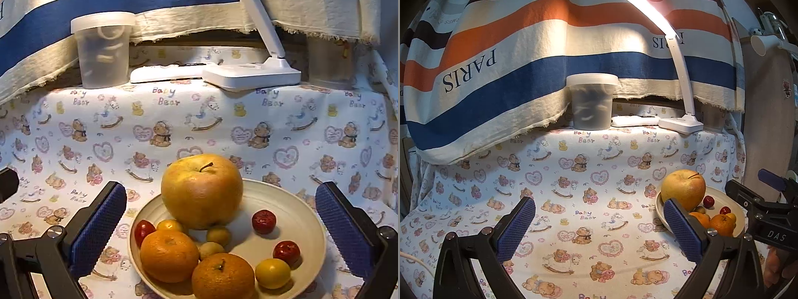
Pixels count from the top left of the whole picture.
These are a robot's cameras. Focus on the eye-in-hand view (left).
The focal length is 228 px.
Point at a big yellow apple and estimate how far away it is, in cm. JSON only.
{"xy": [201, 191], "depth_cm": 20.0}
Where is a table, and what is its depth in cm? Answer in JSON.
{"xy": [184, 122], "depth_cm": 29.2}
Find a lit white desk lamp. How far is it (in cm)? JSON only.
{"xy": [251, 74], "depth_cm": 27.5}
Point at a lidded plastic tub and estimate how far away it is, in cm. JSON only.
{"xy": [105, 51], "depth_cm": 28.3}
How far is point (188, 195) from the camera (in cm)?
20.0
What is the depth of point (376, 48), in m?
0.300
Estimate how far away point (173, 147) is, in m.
0.303
